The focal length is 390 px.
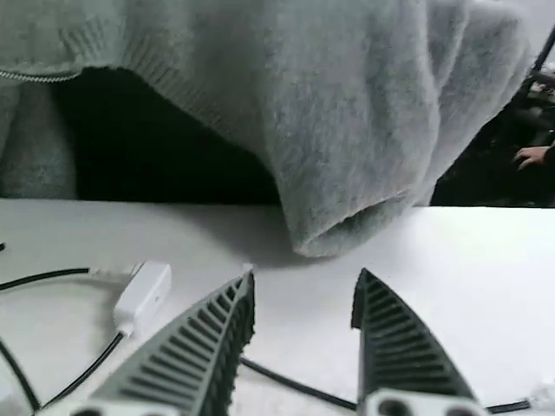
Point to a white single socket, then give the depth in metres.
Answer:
(142,293), 0.263 metres

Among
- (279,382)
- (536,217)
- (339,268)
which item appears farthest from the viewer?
(536,217)

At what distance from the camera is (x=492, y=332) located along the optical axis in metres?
0.315

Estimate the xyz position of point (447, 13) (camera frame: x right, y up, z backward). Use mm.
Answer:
(127, 138, -284)

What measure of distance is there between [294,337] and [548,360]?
20.9 centimetres

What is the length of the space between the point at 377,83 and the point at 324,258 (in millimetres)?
147

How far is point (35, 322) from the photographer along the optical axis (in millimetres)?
260

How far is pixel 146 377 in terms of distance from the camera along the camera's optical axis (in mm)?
86

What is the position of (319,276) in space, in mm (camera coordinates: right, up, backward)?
(39, -59, -318)

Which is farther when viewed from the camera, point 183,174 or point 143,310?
point 183,174

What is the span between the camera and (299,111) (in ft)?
0.957

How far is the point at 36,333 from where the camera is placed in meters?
0.254

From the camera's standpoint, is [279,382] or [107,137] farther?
[107,137]

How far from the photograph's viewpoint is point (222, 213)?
1.211ft

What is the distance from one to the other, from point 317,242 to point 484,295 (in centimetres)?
15.6

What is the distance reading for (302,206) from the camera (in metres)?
0.307

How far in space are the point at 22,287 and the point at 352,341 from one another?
23.6cm

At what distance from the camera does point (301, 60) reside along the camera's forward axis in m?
0.279
